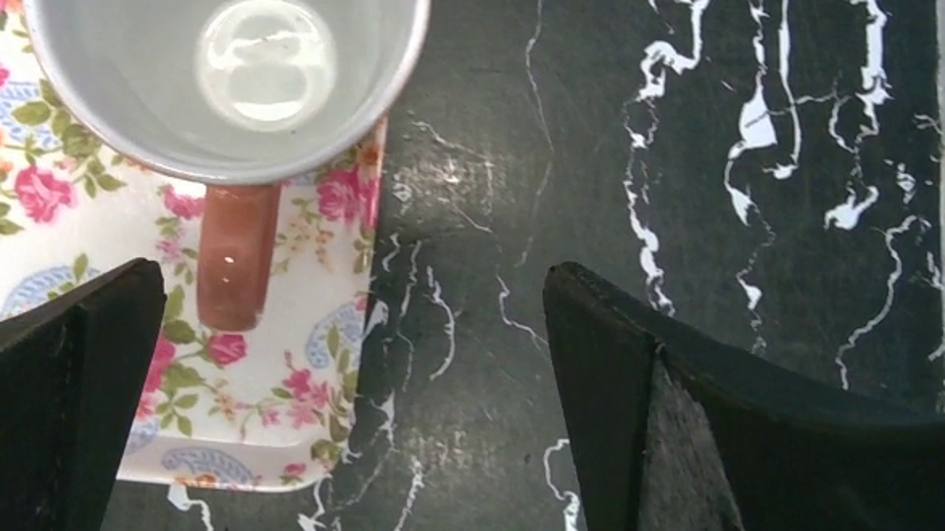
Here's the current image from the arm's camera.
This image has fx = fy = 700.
From which side should air be blown at the reddish handle to move it away from the photo's middle, left or right? -> right
If a grasp were aimed at the exact centre of this view, on which side of the reddish handle would the gripper close, left or right? -> right
